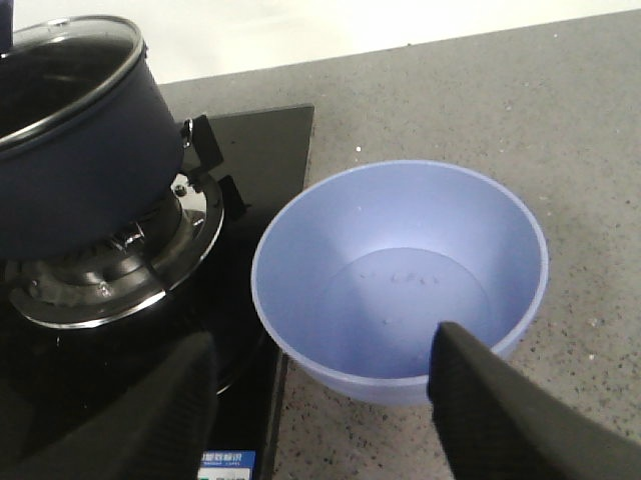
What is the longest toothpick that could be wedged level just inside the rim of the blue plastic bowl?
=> 145 millimeters
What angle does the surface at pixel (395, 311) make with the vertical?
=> 88°
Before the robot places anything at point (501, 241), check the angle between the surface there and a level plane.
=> 76°
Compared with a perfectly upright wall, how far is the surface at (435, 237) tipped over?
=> 26°
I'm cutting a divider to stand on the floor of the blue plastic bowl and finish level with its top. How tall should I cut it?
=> 66 millimeters
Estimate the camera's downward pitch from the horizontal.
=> 45°
